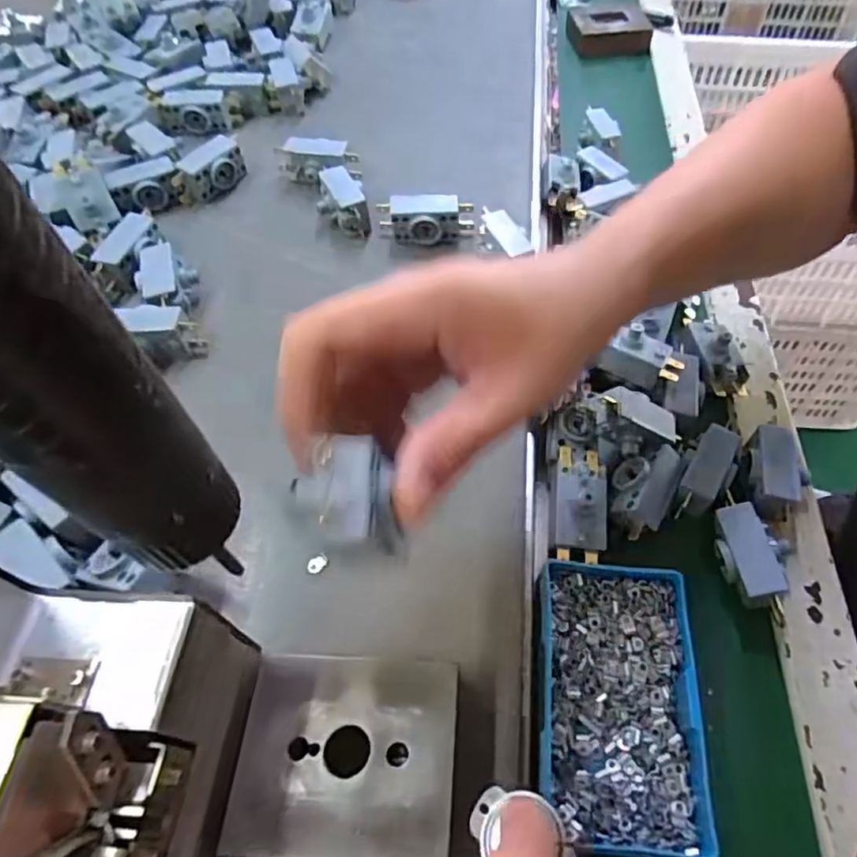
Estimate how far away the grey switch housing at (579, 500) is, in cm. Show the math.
Opposite edges: (579, 448), (579, 550)
True size ≈ 5.4 cm
Size in pixels = 550 - 448 = 102 px
Focal length ≈ 610 px
Distance = focal length · true size / size in pixels = 610 · 5.4 / 102 = 32.3 cm
